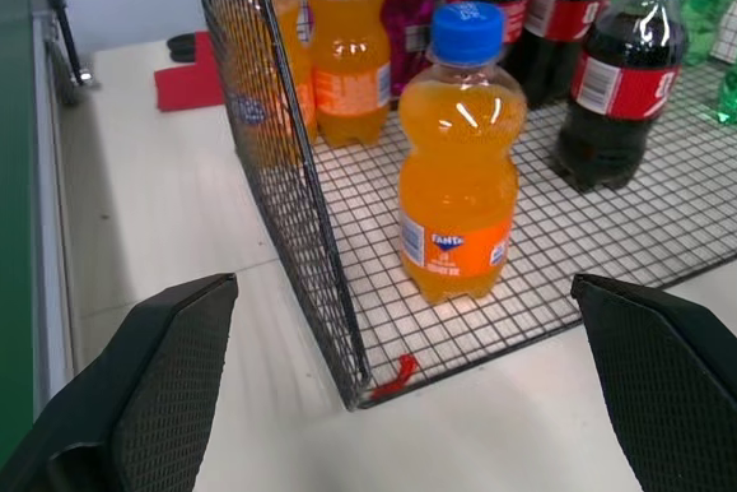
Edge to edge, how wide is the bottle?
0.05 m
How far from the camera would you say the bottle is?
0.23 m
